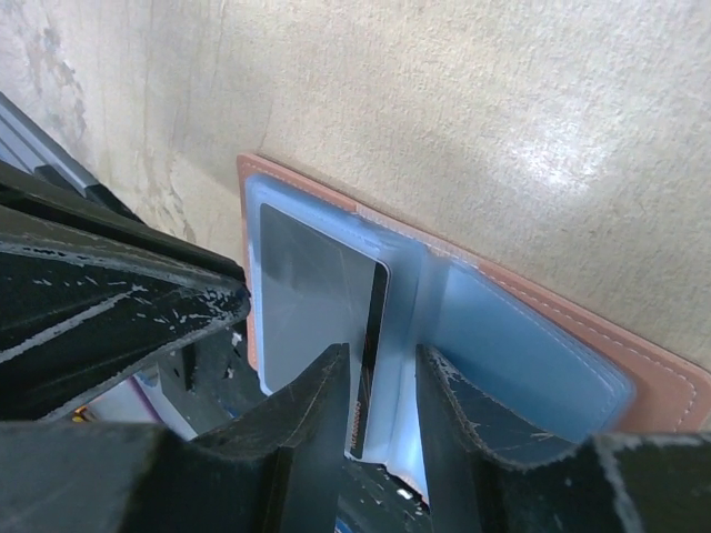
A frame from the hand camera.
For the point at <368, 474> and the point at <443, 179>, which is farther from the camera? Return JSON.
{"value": "point at <368, 474>"}
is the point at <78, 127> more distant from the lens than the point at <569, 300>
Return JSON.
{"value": true}
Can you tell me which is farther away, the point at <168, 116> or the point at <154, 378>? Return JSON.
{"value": "point at <154, 378>"}
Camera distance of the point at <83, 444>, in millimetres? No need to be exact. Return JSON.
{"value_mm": 33}
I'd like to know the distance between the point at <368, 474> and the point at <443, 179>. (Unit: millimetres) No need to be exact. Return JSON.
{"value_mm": 135}
